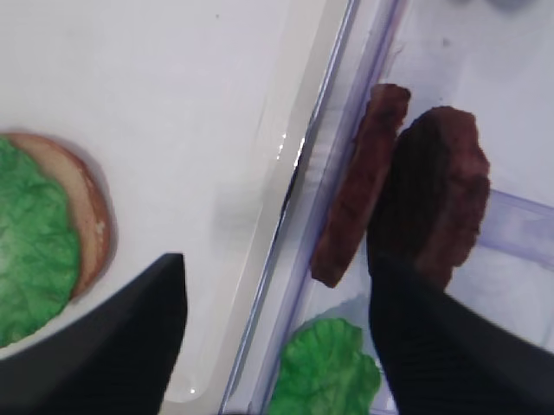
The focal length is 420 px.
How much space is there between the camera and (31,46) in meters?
0.22

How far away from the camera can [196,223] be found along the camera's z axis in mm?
245

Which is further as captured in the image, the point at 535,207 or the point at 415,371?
the point at 535,207

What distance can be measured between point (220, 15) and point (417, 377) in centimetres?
19.7

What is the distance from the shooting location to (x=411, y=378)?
9.2cm

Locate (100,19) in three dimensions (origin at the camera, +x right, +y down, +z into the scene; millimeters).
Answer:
(-93, -91, 221)

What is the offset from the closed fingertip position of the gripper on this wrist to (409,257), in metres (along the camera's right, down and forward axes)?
(0.051, -0.001, 0.041)

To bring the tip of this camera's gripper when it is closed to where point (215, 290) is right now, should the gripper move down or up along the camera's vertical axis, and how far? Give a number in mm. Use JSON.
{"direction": "down", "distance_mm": 33}

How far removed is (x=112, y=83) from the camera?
228 mm

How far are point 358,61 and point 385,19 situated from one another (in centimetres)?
2.5

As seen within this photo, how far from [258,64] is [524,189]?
16.7cm

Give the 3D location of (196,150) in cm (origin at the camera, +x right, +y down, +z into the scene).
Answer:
(-4.6, -2.4, 23.7)

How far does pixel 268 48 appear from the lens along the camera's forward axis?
0.744ft

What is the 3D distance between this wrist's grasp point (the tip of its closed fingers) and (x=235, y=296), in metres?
0.14

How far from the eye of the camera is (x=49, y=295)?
0.738 ft

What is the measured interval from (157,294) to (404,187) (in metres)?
0.12

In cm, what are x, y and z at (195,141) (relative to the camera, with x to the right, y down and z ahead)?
(-4.7, -2.9, 23.6)

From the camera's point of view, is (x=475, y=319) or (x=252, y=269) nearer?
(x=475, y=319)

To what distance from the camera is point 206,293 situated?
254mm

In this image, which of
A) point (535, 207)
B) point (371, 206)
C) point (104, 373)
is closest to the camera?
point (104, 373)

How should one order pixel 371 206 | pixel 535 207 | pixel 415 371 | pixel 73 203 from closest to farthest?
pixel 415 371, pixel 371 206, pixel 73 203, pixel 535 207

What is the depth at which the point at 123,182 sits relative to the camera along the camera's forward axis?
239 mm

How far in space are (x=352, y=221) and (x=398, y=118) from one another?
0.142 feet

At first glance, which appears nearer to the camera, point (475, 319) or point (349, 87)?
point (475, 319)

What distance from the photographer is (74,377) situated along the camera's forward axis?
6.1 cm

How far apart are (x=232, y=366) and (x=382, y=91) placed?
0.19 m

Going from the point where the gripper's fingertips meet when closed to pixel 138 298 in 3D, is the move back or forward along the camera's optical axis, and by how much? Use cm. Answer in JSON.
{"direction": "back", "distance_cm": 3.2}
